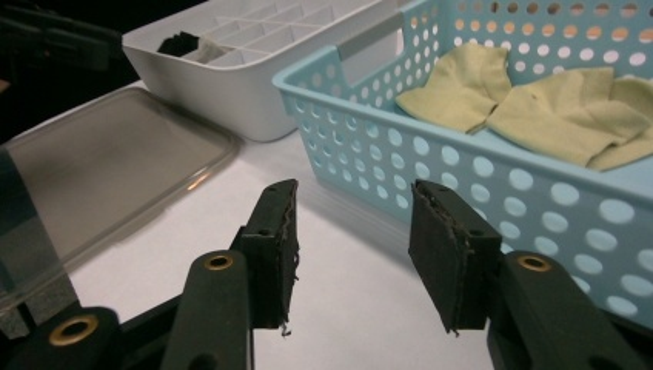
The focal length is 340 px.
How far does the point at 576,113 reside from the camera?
23.9 centimetres

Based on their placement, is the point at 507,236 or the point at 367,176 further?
the point at 367,176

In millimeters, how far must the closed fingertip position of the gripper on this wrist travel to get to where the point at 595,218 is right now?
86

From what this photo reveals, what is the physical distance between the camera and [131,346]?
0.201ft

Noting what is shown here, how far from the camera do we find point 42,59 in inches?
10.45

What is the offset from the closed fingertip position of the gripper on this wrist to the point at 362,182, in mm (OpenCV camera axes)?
(15, -8, 106)

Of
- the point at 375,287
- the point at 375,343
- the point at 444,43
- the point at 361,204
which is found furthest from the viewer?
the point at 444,43

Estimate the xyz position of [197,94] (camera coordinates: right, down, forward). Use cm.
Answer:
(-12.9, -9.1, 33.8)

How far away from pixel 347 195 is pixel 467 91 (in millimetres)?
147

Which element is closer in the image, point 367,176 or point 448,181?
point 448,181

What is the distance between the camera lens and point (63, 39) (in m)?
0.265

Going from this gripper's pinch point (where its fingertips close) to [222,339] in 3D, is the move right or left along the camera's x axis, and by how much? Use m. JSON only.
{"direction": "left", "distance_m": 0.024}

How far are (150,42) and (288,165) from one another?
338mm

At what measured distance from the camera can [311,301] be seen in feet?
0.607

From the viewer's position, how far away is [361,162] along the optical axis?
0.208m

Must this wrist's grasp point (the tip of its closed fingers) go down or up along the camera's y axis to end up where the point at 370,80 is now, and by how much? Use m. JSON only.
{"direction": "up", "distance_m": 0.093}

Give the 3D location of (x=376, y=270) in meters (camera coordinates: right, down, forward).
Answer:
(0.029, 0.049, 0.191)

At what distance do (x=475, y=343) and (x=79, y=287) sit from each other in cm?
24.8

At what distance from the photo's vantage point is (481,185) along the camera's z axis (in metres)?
0.145

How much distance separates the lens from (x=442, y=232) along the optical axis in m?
0.079

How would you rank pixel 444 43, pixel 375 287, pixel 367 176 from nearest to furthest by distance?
pixel 375 287 < pixel 367 176 < pixel 444 43

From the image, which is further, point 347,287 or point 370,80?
point 370,80

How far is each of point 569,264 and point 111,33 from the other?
15.52 inches

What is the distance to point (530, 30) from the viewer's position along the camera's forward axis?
27.1cm

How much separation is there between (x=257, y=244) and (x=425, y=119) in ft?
0.799

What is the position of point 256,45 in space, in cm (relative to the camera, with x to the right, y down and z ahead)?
(-8.1, -16.3, 39.0)

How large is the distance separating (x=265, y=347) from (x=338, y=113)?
0.131 m
